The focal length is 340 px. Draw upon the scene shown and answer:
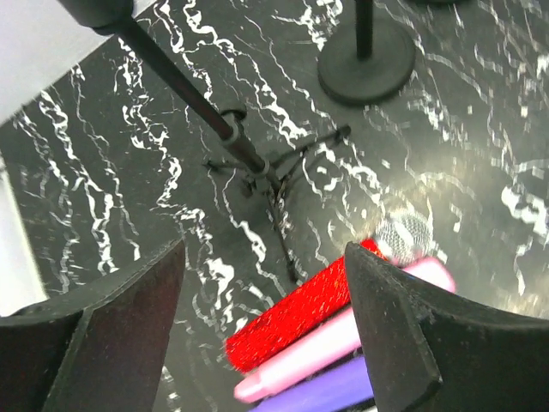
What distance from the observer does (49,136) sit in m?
0.513

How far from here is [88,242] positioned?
45.2 centimetres

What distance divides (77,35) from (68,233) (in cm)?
29.5

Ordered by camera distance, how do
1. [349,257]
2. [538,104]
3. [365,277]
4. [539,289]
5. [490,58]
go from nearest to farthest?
[365,277], [349,257], [539,289], [538,104], [490,58]

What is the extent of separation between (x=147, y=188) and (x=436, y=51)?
1.263 ft

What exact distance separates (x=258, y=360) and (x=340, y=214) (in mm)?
172

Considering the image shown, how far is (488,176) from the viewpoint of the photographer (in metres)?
0.334

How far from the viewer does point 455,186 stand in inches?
13.40

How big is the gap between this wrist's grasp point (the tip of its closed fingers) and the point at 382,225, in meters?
0.198

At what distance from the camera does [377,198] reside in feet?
1.179

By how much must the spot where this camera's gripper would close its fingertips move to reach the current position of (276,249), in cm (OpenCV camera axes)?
(1.1, 2.7, 22.9)

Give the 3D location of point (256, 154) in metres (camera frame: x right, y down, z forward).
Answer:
(-0.010, -0.046, 0.286)

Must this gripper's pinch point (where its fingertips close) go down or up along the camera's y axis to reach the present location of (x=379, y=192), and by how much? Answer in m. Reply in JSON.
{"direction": "up", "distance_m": 0.035}

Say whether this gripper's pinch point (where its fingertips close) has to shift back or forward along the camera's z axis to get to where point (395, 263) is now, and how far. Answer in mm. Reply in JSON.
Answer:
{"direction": "forward", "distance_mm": 156}

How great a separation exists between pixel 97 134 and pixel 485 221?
504 millimetres

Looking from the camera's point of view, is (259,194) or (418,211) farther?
(259,194)

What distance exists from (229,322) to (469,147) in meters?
0.318

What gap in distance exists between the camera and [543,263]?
1.006 feet

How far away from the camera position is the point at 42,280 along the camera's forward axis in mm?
460

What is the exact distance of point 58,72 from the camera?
52.8cm

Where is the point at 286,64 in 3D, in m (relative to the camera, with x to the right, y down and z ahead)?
(0.023, -0.182, 0.424)

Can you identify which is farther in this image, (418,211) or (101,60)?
(101,60)

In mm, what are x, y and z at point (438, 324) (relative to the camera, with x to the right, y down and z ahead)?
(35, 24, 69)

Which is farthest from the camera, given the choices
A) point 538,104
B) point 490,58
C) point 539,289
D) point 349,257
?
point 490,58

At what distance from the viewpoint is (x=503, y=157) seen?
0.334 metres

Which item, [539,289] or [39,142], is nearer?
[539,289]

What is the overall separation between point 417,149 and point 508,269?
0.145 meters
